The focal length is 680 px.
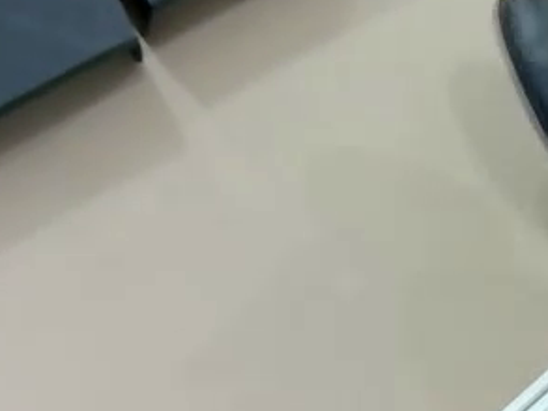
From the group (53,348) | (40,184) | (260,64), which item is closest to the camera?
(53,348)

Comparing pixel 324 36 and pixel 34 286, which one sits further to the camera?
pixel 324 36

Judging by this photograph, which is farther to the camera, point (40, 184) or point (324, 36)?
point (324, 36)

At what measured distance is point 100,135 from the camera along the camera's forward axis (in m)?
0.496

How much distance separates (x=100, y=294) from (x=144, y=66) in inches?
7.08

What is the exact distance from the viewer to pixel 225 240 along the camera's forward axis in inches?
18.65

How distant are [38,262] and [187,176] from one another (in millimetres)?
123

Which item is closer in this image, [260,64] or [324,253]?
[324,253]

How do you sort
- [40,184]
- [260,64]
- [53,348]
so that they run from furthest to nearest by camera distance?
[260,64] → [40,184] → [53,348]

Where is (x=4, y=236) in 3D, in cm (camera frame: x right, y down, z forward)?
(-19.5, 1.9, 46.7)

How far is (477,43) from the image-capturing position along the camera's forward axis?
0.542 metres

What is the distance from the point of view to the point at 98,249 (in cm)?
46.7

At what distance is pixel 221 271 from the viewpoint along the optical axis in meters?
0.466

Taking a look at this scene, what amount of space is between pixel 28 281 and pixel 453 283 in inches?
11.87

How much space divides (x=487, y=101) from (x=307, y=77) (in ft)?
0.474

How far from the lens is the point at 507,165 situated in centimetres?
50.6

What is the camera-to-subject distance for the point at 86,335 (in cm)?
44.6

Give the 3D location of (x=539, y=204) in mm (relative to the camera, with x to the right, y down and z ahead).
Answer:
(203, -4, 496)

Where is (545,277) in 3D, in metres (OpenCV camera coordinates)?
(0.201, 0.051, 0.477)

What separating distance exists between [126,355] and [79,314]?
44 mm

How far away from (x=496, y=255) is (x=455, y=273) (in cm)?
3.6

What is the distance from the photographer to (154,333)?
0.449 metres

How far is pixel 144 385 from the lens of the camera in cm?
43.7
